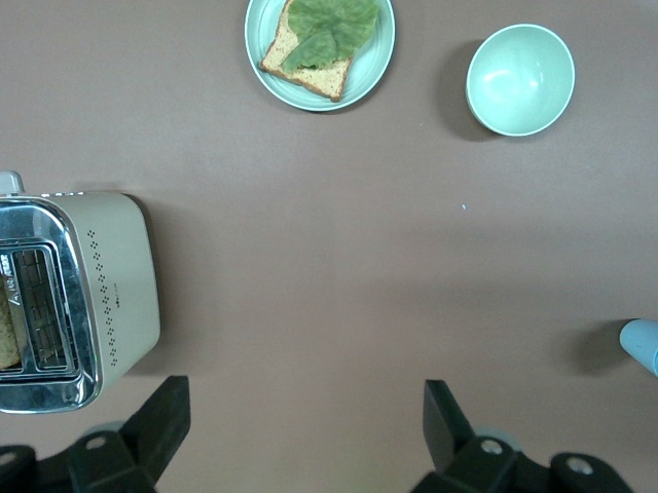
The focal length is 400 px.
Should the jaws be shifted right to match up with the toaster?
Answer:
No.
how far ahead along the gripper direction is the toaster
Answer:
The gripper's remaining advance to be level with the toaster is 27.4 centimeters.
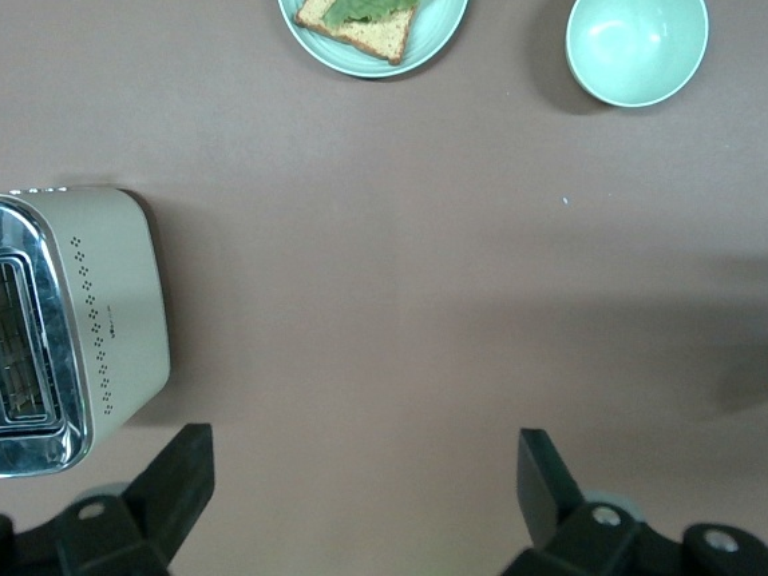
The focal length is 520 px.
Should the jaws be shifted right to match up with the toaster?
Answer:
No.
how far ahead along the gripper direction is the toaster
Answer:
The gripper's remaining advance to be level with the toaster is 26.9 centimeters.
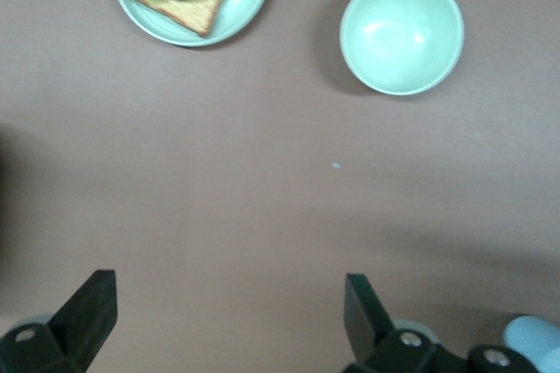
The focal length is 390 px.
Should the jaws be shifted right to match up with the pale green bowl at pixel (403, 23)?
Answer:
Yes.
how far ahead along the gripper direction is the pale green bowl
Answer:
The gripper's remaining advance to be level with the pale green bowl is 33.0 centimeters.
